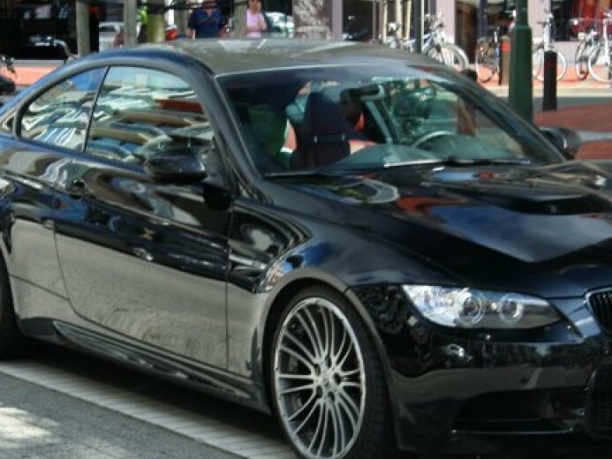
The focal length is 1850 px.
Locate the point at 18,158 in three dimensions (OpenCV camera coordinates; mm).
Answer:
(-1324, -327, 8533)

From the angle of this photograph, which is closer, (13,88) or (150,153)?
(150,153)

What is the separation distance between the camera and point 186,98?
759 centimetres

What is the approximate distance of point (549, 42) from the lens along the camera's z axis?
3675 centimetres

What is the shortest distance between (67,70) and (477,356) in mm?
3204

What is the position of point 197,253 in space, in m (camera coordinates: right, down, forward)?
(-0.42, 0.09, 7.17)

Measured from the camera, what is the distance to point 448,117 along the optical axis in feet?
25.3

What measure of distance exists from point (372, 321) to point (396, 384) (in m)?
0.23

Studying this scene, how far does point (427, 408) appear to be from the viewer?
20.2ft

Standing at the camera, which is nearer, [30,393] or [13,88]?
[30,393]

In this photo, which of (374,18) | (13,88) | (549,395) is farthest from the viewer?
(374,18)

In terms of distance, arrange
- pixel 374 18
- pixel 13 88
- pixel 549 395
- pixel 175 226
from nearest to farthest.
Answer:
pixel 549 395 < pixel 175 226 < pixel 13 88 < pixel 374 18

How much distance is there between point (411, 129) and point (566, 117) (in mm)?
15839

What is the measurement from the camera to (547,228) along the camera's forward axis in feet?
21.3

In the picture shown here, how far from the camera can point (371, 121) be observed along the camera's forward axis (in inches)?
294

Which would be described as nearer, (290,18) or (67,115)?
(67,115)

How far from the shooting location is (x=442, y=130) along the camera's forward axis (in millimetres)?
7635

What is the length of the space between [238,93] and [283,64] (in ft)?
1.10

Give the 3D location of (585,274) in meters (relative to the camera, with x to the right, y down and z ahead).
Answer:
(0.94, 0.15, 6.22)

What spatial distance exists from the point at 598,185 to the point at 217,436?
1.80 meters

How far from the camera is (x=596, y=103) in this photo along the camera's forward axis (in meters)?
25.8

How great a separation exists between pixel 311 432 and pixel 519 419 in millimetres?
875

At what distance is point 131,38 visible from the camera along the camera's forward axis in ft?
55.3
